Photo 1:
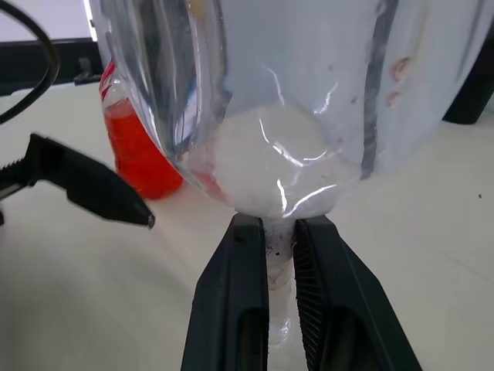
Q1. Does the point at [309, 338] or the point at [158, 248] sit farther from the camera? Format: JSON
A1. {"estimate": "point at [158, 248]"}

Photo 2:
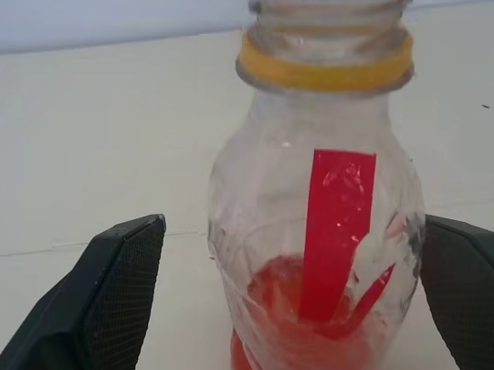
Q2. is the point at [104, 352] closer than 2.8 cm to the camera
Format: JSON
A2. {"estimate": false}

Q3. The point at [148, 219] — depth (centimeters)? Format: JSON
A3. {"estimate_cm": 9.6}

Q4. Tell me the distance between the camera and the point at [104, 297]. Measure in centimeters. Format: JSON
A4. {"estimate_cm": 6.5}

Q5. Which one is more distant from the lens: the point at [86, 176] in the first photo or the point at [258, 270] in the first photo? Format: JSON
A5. {"estimate": "point at [86, 176] in the first photo"}

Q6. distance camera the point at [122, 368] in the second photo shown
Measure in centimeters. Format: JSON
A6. {"estimate_cm": 7.0}

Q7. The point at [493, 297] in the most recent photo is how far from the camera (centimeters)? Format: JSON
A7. {"estimate_cm": 6.5}

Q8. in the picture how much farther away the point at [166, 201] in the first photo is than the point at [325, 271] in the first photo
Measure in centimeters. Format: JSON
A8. {"estimate_cm": 23.4}

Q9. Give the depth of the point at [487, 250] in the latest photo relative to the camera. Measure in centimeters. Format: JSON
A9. {"estimate_cm": 7.0}

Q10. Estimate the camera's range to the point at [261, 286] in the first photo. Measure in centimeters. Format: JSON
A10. {"estimate_cm": 6.2}

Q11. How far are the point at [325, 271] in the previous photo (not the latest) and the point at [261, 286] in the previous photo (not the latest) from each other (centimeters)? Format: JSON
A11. {"estimate_cm": 1.5}

